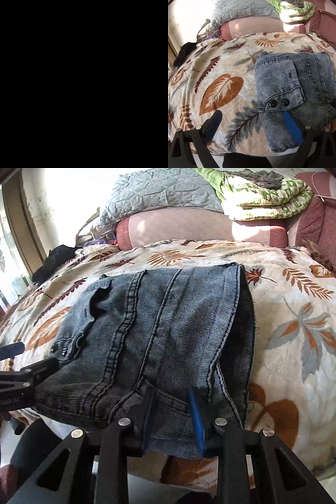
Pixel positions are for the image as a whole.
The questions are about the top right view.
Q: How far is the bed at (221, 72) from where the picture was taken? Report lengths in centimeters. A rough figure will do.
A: That's 27 cm.
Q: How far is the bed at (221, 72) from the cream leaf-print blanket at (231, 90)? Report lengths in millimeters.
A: 106 mm
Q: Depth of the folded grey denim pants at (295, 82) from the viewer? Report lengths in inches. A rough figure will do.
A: 5 in, roughly.
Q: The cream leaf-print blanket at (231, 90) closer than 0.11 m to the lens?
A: No.
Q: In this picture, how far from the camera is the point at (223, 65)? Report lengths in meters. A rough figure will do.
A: The point at (223, 65) sits about 0.30 m away.
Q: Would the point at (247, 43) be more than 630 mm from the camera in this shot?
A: No.
